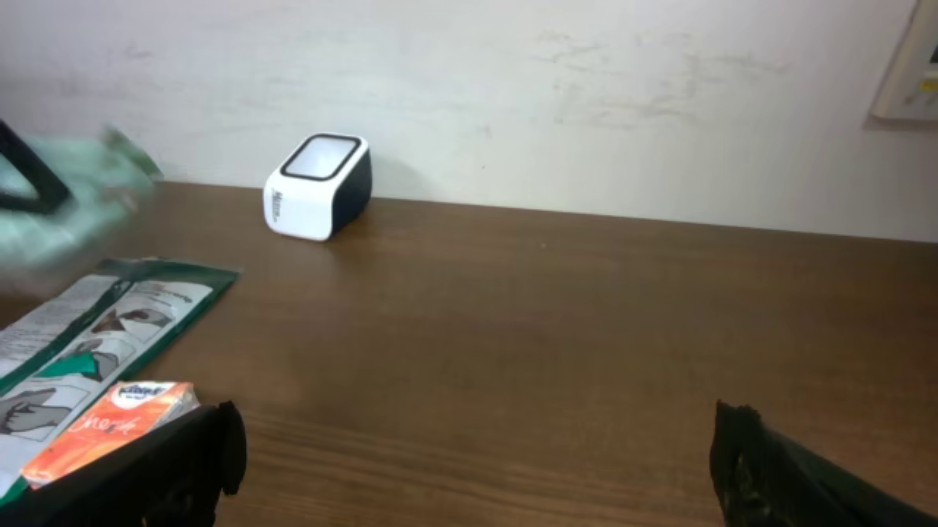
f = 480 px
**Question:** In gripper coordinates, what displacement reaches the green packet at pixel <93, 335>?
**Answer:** left 28.0 centimeters; down 12.6 centimeters; forward 22.4 centimeters

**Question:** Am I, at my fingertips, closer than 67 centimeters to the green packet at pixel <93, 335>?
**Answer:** yes

